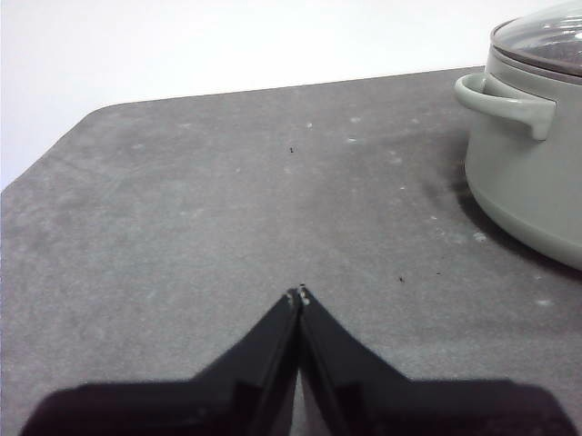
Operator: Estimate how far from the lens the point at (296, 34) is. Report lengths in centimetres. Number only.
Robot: 70
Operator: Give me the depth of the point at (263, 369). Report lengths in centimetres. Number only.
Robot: 8
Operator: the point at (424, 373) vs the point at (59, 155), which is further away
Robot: point at (59, 155)
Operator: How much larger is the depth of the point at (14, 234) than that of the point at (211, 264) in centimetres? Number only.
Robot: 7
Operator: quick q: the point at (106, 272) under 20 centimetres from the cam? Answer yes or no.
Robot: No
